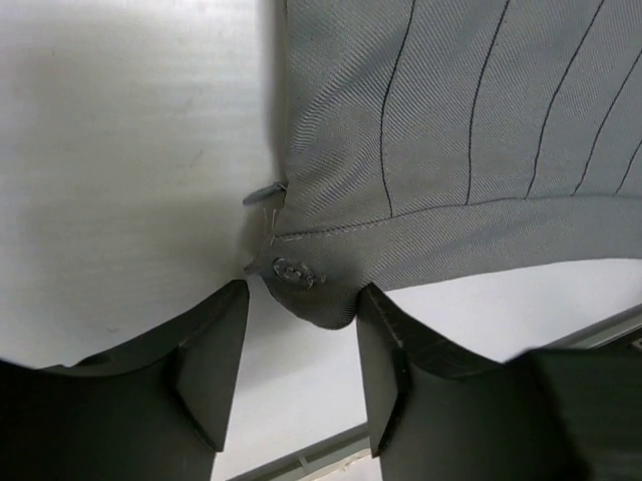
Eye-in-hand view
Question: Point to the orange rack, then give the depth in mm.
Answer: Not visible.

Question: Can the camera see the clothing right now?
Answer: Yes.

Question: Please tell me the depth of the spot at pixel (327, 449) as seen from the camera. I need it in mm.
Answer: About 265 mm.

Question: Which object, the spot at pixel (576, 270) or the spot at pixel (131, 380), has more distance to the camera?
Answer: The spot at pixel (576, 270).

